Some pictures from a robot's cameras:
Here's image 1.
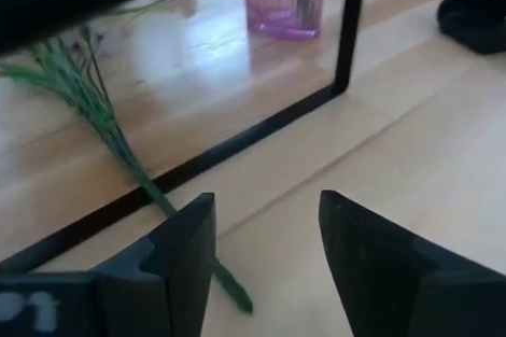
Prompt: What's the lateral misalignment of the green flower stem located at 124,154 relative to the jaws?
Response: Left 71 mm

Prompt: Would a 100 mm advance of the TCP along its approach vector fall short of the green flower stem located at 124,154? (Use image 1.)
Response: Nope

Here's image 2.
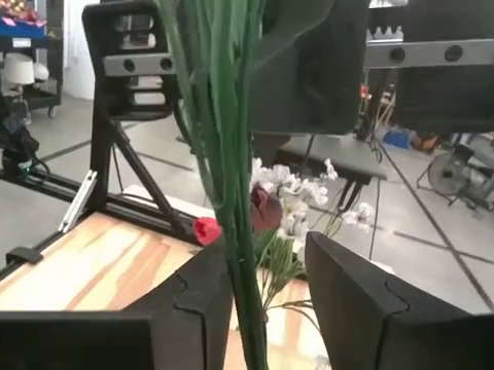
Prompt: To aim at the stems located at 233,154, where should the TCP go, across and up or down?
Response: Left 12 mm, up 34 mm

